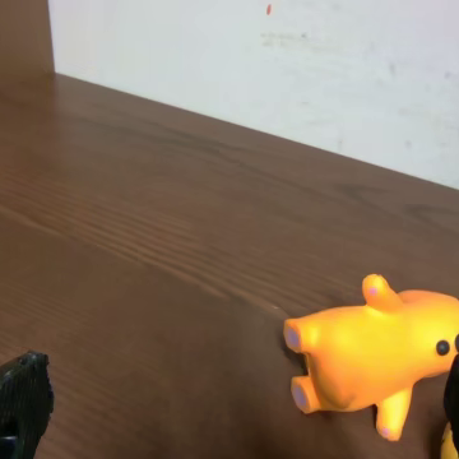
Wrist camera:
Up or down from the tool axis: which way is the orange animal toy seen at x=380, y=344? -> down
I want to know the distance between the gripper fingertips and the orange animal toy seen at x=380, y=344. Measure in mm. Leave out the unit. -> 174
